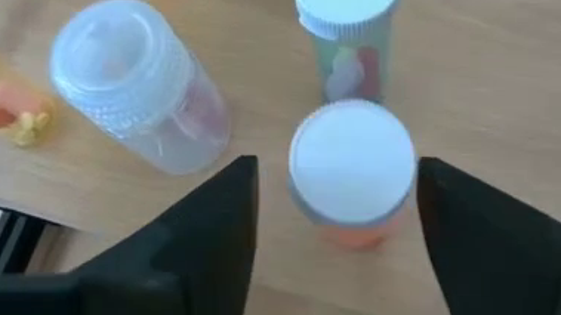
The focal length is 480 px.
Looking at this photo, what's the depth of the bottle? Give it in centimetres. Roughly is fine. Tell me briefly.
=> The depth at the bottle is 10 centimetres.
